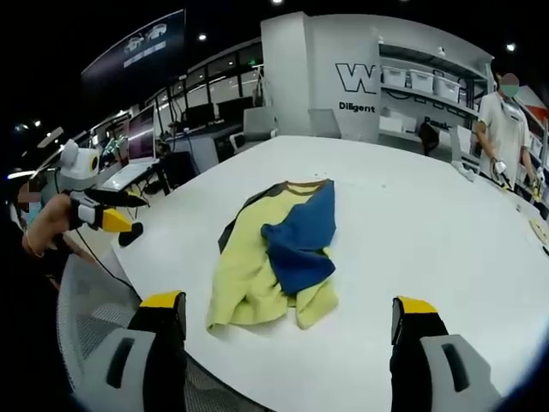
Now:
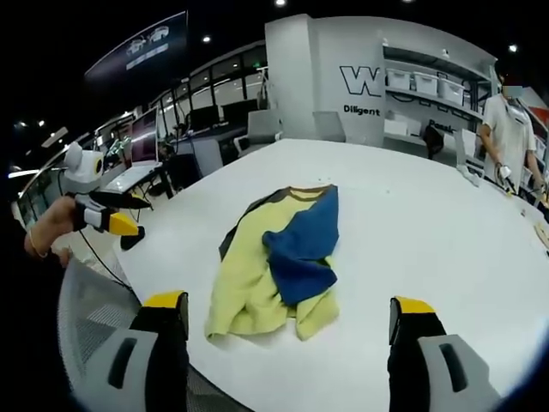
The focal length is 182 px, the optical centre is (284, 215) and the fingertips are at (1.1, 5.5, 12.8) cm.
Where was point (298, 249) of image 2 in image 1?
[297, 240]
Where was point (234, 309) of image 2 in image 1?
[235, 300]
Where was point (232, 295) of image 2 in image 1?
[233, 286]
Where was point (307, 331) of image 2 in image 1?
[307, 320]
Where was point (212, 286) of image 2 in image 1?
[212, 278]
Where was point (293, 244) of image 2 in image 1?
[292, 235]
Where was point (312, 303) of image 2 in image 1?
[312, 292]
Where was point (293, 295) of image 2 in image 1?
[293, 285]
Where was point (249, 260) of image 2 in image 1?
[248, 252]
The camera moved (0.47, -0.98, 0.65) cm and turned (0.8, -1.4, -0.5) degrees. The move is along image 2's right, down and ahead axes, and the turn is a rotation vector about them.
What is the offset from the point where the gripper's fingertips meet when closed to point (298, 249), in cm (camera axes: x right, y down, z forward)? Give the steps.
In image 1: (297, 240)
Lens distortion: small
Without the rotation = (297, 240) rotated by (-0.8, 1.4, 0.5) degrees = (301, 243)
Disparity in y = 243 − 249 = -6 px, too small to triangulate
Depth by eye ≈ 31.6 cm
Right of the camera = (x − centre x) × depth ÷ focal length = (298 − 284) × 31.6 ÷ 182 = 2.4 cm
Down from the camera = (y − centre y) × depth ÷ focal length = (249 − 215) × 31.6 ÷ 182 = 5.9 cm
From the fingertips = (right, down, depth) − fingertips = (2.4, 5.9, 31.6) − (1.1, 5.5, 12.8) = (1.3, 0.4, 18.8) cm
Between the fingers? no
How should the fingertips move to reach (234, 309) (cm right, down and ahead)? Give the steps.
In image 1: (235, 300)
Lens distortion: too large to triangulate
Depth by eye ≈ 22.1 cm
Right of the camera ≈ -7.0 cm
Down from the camera ≈ 13.1 cm
From the fingertips = (right, down, depth) − fingertips = (-7.0, 13.1, 22.1) − (1.1, 5.5, 12.8) = (-8.1, 7.6, 9.3) cm
Between the fingers? no
